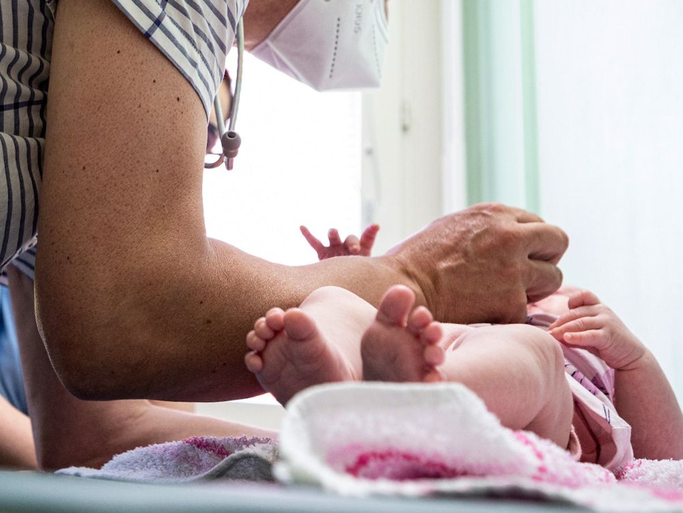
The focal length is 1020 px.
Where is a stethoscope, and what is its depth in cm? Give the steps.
Location: (230, 134)
Edge pixels: (226, 167), (241, 20)
Size in pixels = sqrt((241 - 226)^2 + (167 - 20)^2) = 148 px
True size ≈ 12.0 cm
Depth = focal length * true size / size in pixels = 1020 * 12.0 / 148 = 82.7 cm
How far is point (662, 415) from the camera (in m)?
0.87
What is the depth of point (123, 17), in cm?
67.1
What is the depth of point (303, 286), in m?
0.77
